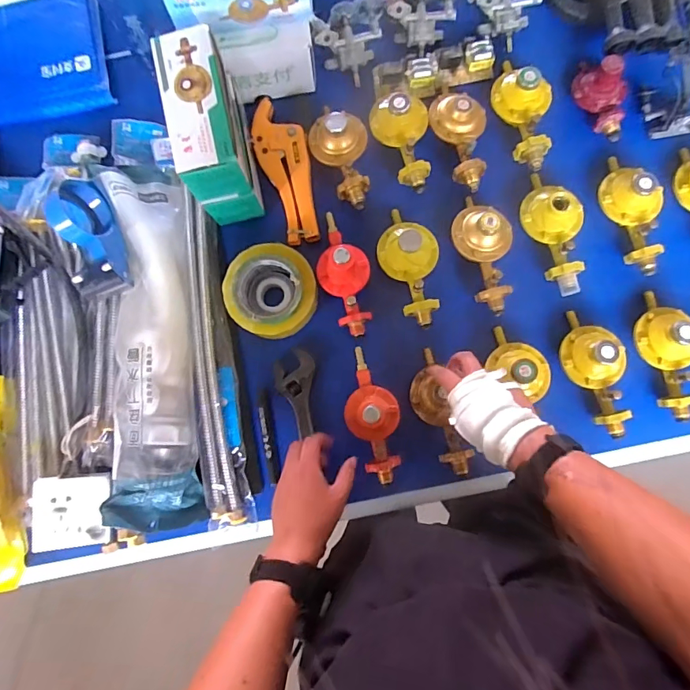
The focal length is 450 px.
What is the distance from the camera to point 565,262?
62.0 centimetres

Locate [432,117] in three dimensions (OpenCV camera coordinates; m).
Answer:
(0.126, -0.328, 0.651)

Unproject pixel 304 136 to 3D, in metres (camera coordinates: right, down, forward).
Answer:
(-0.060, -0.306, 0.665)

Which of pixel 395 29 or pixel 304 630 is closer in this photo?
pixel 304 630

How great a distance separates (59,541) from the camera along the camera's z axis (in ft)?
1.840

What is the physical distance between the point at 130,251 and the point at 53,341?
0.170 meters

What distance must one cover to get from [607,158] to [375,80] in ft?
1.183

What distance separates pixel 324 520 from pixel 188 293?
0.364m

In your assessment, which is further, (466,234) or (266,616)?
(466,234)

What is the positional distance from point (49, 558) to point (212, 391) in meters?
0.300

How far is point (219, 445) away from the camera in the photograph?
62.4cm

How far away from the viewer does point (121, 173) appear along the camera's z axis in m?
0.627

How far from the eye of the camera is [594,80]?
2.113ft

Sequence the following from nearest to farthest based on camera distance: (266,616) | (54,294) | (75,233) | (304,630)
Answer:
(266,616) < (304,630) < (75,233) < (54,294)

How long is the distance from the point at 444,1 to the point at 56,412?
804 millimetres

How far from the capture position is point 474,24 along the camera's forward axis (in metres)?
0.674

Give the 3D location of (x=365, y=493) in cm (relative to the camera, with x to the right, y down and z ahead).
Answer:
(2.7, 19.6, 59.8)

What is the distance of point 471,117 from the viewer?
0.642 m

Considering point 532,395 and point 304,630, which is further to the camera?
point 532,395

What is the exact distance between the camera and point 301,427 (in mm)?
637

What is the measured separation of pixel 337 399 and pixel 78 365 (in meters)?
0.359

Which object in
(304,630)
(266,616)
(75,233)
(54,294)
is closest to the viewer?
(266,616)

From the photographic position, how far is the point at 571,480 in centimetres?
40.0
